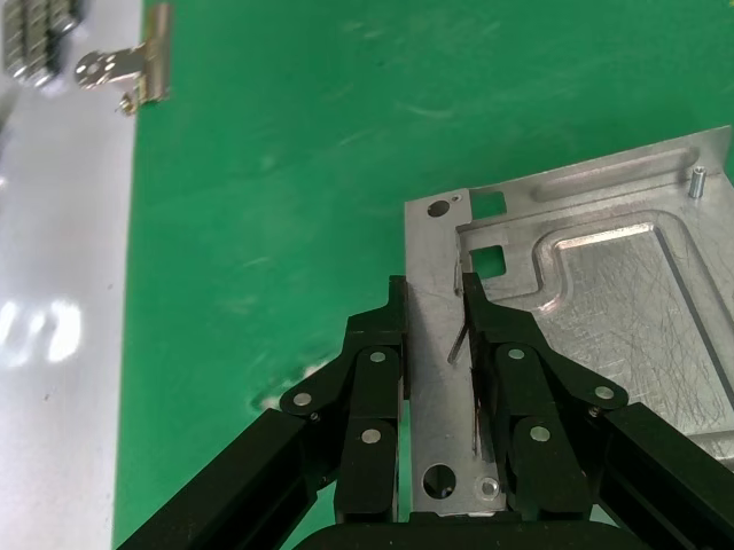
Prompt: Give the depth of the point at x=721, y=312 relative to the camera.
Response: Roughly 5.8 inches from the viewpoint.

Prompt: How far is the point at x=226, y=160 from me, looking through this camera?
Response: Maybe 10.1 inches.

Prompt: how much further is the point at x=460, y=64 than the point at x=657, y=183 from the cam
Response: By about 2.1 inches.

